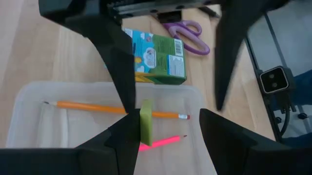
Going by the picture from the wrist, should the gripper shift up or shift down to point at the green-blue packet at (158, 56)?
Up.
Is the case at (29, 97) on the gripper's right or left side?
Left.
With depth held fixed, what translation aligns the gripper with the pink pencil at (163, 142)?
Left by 0.2 centimeters, down by 8.3 centimeters.
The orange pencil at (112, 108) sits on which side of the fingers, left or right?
Left.
